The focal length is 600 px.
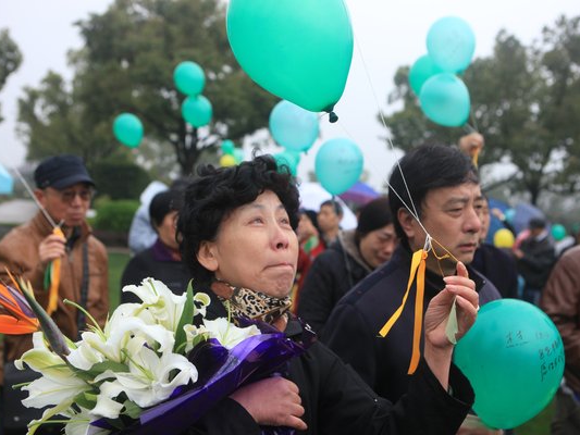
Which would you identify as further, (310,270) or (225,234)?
(310,270)

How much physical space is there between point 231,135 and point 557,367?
26.3m

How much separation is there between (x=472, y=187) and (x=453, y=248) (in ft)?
0.90

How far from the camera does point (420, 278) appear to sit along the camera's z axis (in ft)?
6.33

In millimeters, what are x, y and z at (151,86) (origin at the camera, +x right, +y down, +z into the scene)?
(-6108, -5797, 26645)

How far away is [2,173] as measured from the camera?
13.5 meters

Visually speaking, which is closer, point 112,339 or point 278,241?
point 112,339

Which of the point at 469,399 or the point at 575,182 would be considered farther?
the point at 575,182

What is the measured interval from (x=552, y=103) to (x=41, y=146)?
2611 centimetres

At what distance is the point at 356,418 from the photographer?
6.19ft

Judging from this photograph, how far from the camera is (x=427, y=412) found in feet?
5.65

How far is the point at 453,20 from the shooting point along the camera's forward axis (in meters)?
4.65

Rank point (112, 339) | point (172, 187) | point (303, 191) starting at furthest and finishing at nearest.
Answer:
1. point (303, 191)
2. point (172, 187)
3. point (112, 339)

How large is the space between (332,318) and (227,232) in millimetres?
743

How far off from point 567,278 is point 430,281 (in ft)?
4.58

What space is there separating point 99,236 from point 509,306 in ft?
80.4

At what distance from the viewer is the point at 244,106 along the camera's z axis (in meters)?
26.4

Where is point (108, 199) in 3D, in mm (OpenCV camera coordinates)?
(-8779, -867, 29155)

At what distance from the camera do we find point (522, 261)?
8699 mm

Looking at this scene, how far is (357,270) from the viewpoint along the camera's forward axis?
424 cm

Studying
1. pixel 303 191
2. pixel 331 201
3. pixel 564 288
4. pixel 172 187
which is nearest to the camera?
pixel 564 288

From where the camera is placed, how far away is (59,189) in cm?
379

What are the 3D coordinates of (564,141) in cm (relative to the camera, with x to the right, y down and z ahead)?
(1283, -354, 2790)
